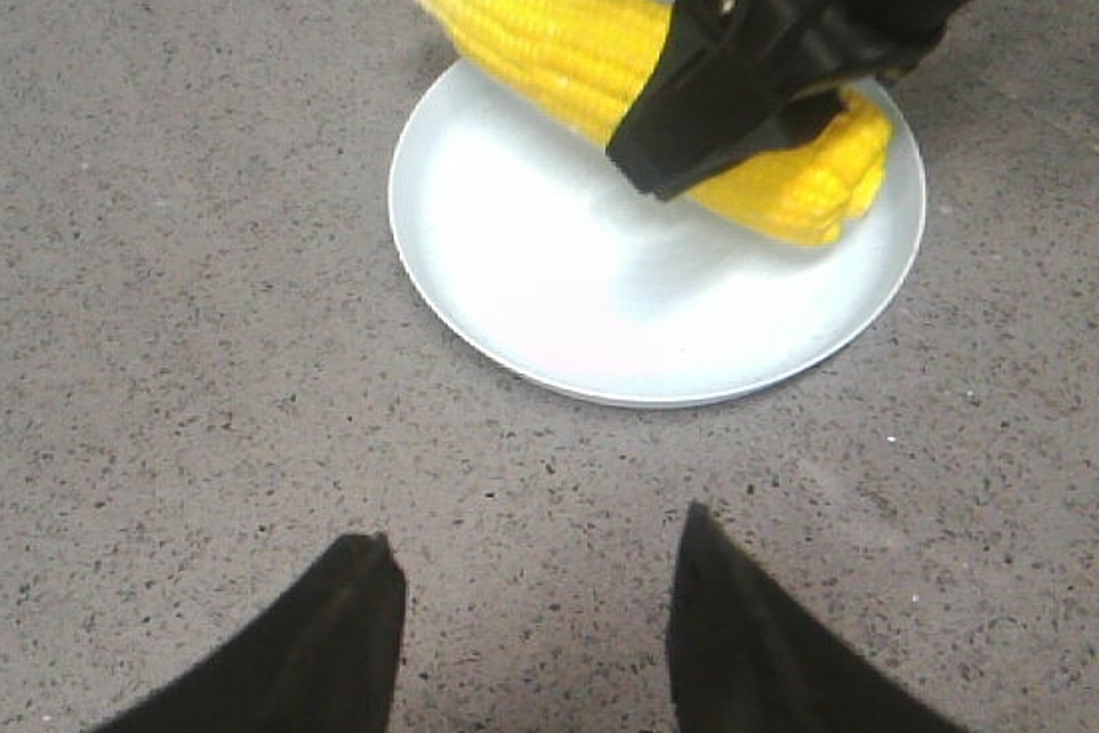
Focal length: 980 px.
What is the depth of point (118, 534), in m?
0.30
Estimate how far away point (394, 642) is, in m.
0.12
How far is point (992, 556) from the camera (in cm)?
28.4
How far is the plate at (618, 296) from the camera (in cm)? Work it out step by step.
Physical span ≈ 17.3 cm
Edge pixels: (393, 225), (915, 253)
Apparent span = sqrt((915 - 393)^2 + (253 - 225)^2) = 523 px
Distance = focal length * physical span / apparent span = 980 * 17.3 / 523 = 32.4 cm
